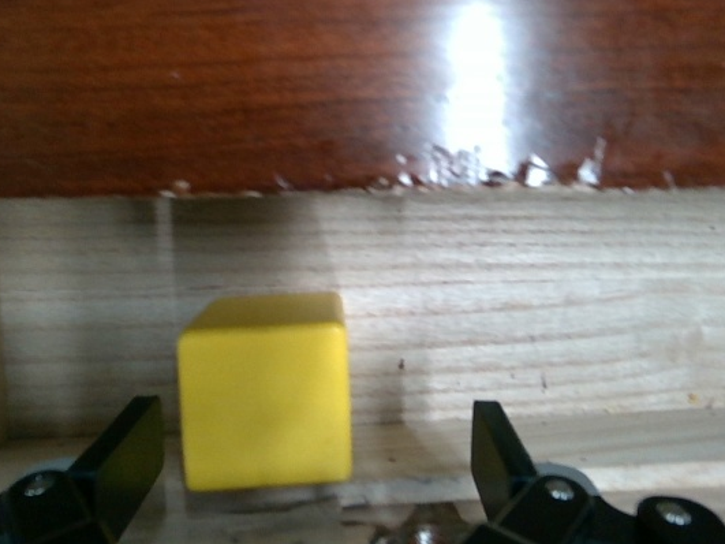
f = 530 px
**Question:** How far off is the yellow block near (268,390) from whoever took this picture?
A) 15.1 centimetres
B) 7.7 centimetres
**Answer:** A)

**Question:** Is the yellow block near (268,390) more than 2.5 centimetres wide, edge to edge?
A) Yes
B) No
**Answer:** A)

